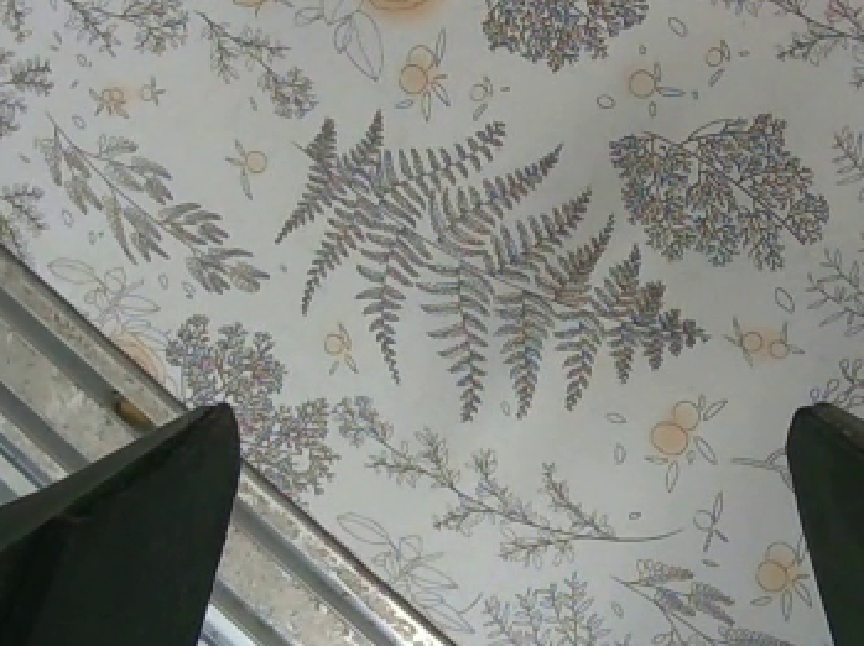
The remaining forward travel before the fingers are even with the patterned cloth at (535, 92) is 0.191 meters.
For the fingers to line up with the patterned cloth at (535, 92), the hand should shift 0.006 meters to the right.
